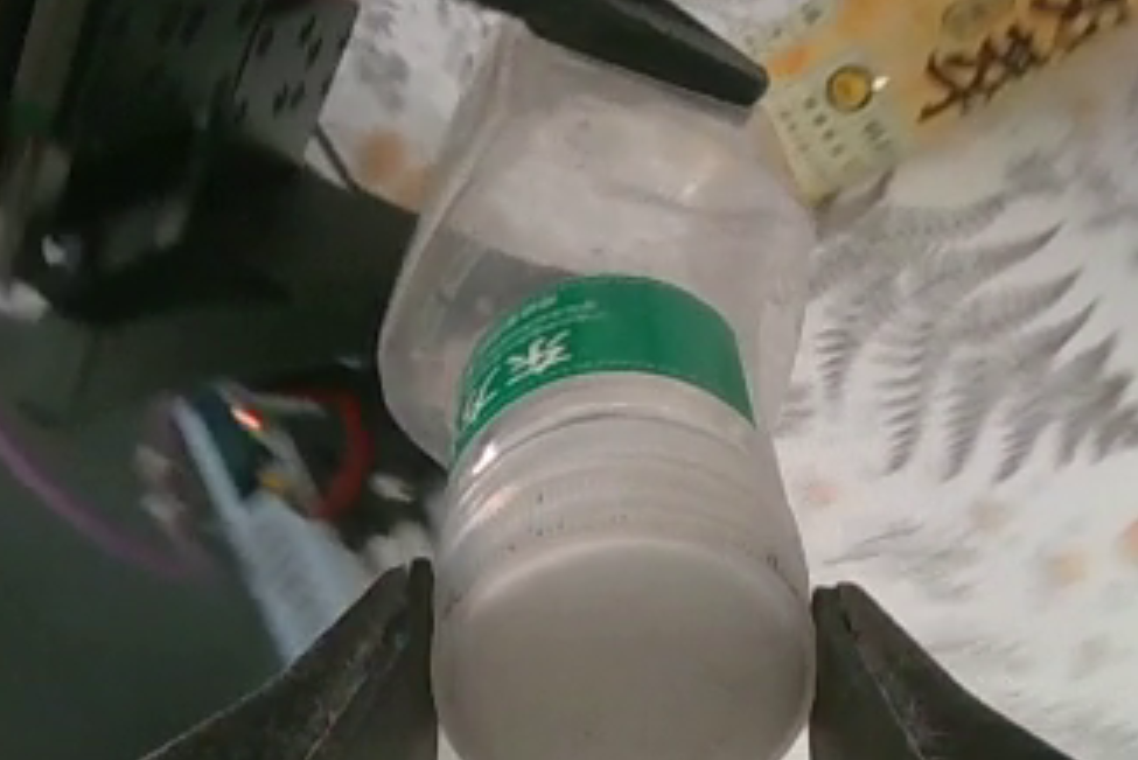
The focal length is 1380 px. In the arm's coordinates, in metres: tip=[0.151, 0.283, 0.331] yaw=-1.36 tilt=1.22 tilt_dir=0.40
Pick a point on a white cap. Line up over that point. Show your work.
White cap: pixel (614, 660)
Spot straight below the gripper: (631, 602)
Error right in the image ≈ 0.004 m
Error up in the image ≈ -0.008 m
Image right, in the arm's axes = (cos(yaw), sin(yaw)) = (cos(-1.36), sin(-1.36)) = (0.209, -0.978)
Image up, in the arm's axes = (-sin(yaw), cos(yaw)) = (0.978, 0.209)
Move = error right × image right + error up × image up = 0.004 × (0.209, -0.978) + (-0.008) × (0.978, 0.209) = (-0.007, -0.006) m
New position = tip + move = (0.151, 0.283) + (-0.007, -0.006) = (0.144, 0.277) m
Length of the move = √((-0.007)² + (-0.006)²) = 0.009 m
Lined up before moving (within 0.02 m)? 0.009 < 0.02, so yes
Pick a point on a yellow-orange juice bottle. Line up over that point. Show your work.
Yellow-orange juice bottle: pixel (992, 12)
Spot straight below the gripper: (631, 602)
Error right in the image ≈ -0.011 m (as if seen from straight overhead; perspective puts the point's pixel right of the landing spot)
Error up in the image ≈ 0.235 m
Image right, in the arm's axes = (cos(yaw), sin(yaw)) = (cos(-1.36), sin(-1.36)) = (0.209, -0.978)
Image up, in the arm's axes = (-sin(yaw), cos(yaw)) = (0.978, 0.209)
Move = error right × image right + error up × image up = -0.011 × (0.209, -0.978) + 0.235 × (0.978, 0.209) = (0.228, 0.060) m
New position = tip + move = (0.151, 0.283) + (0.228, 0.060) = (0.379, 0.343) m
Length of the move = √(0.228² + 0.060²) = 0.236 m
Lined up before moving (within 0.02 m)? 0.236 ≥ 0.02, so no
